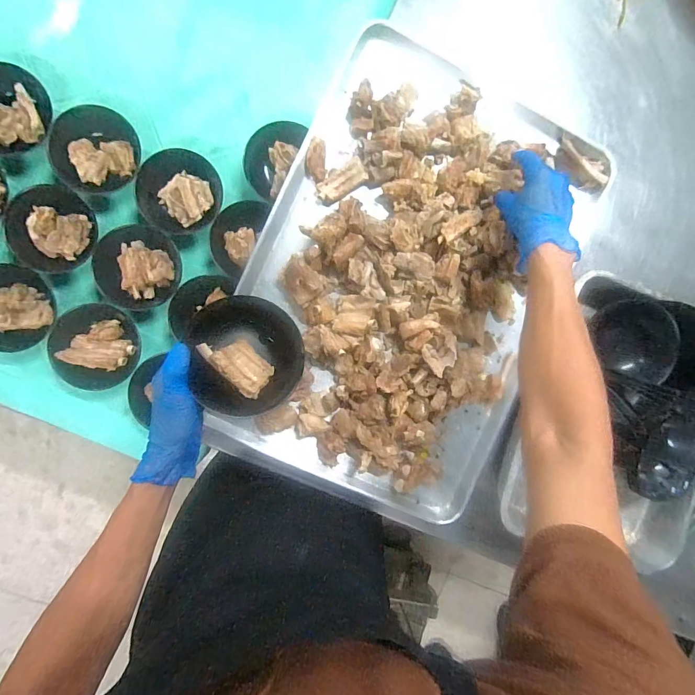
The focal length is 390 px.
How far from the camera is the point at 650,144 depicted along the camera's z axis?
65.0cm

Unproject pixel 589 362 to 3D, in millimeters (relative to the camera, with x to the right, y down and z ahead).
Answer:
(248, 15, 398)

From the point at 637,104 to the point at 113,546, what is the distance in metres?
0.966

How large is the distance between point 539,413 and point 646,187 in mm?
530

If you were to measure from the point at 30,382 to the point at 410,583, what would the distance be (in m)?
1.235

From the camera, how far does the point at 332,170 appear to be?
1.928ft

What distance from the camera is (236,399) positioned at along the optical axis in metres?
0.462

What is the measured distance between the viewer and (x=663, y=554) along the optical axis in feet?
2.081

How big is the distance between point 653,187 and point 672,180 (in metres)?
0.036

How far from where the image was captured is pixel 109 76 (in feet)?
2.233

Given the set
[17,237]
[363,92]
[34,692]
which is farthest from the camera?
[17,237]

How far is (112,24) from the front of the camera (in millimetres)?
683

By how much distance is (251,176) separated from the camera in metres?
0.665

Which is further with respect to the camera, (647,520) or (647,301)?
(647,520)

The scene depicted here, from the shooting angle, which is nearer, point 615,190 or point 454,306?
point 454,306

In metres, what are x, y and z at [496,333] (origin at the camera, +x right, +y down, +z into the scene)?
(0.247, -0.024, 0.642)

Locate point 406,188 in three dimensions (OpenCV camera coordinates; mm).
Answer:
(87, -234, 571)

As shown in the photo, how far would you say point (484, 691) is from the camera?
0.715ft

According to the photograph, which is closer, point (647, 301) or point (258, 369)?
point (258, 369)

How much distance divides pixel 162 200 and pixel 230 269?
0.162 metres

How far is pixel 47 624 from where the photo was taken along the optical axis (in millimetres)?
357

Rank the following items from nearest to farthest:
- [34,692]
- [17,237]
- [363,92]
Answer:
1. [34,692]
2. [363,92]
3. [17,237]

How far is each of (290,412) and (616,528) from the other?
16.41 inches
